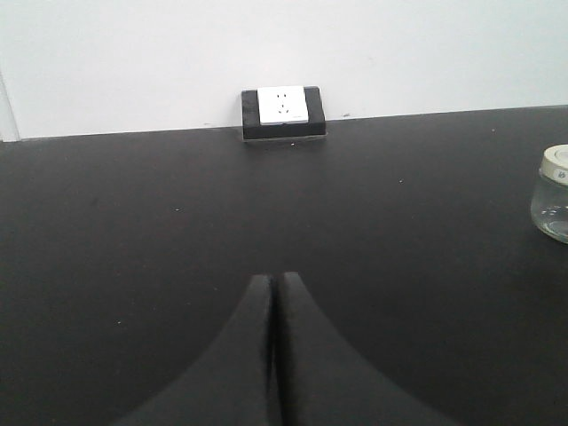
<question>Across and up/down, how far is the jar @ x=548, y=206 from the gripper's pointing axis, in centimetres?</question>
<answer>26.7 centimetres to the right / 9.7 centimetres down</answer>
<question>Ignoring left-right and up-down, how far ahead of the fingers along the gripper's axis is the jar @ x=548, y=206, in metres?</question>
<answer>roughly 0.287 metres</answer>
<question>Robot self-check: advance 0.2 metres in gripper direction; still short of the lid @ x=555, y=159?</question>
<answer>yes</answer>
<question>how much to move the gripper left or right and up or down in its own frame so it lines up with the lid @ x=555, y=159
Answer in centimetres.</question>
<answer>26.5 centimetres to the right / 5.1 centimetres down</answer>
